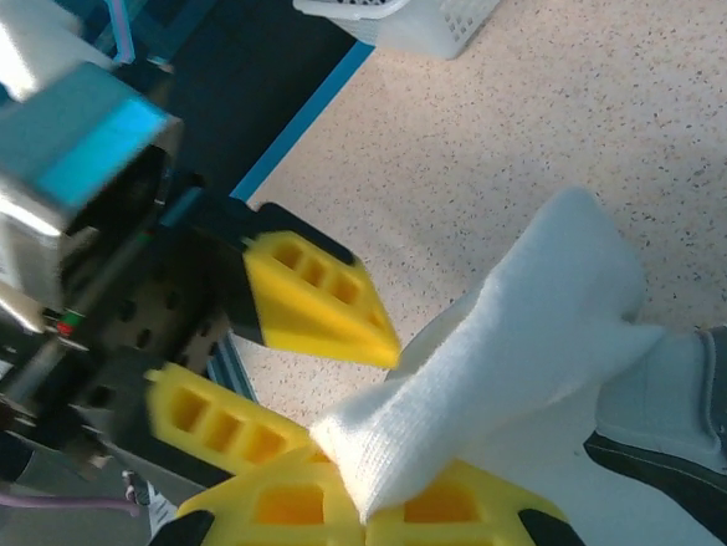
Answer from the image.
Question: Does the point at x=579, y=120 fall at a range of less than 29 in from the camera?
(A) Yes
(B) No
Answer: (A)

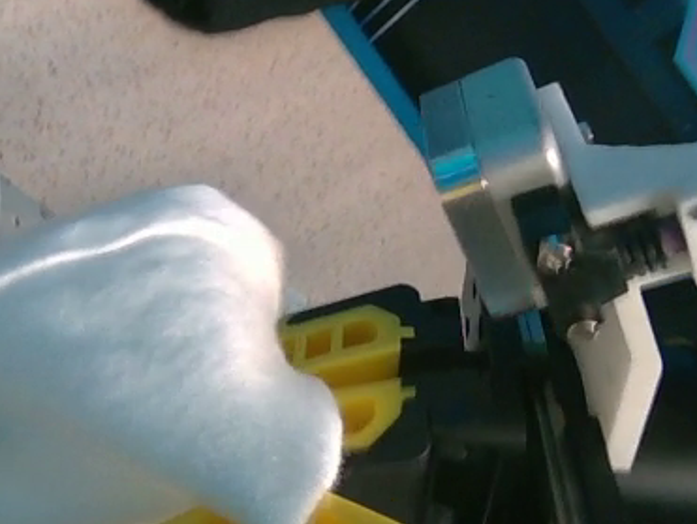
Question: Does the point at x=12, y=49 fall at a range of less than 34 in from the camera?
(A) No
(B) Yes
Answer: (B)

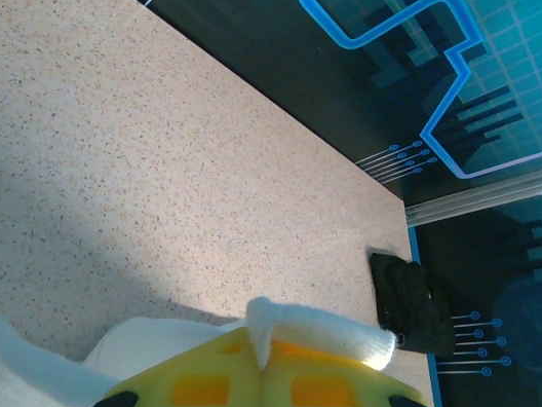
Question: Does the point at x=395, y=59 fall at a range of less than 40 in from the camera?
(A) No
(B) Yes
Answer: (B)

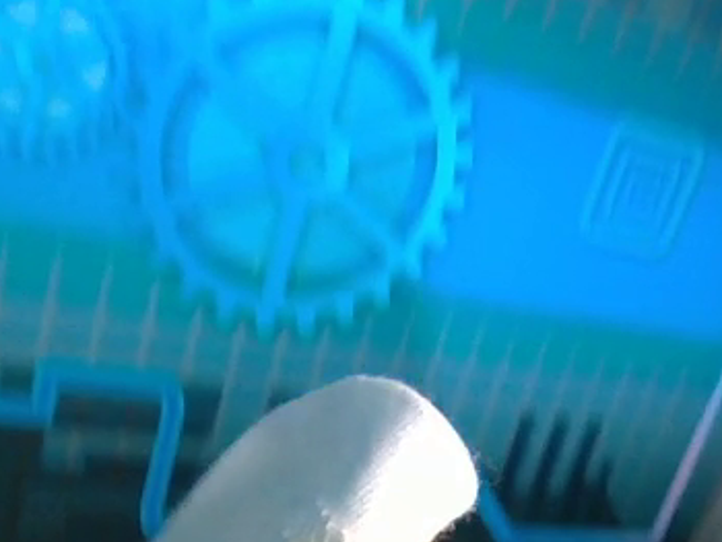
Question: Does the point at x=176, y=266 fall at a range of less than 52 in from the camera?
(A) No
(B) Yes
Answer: (B)

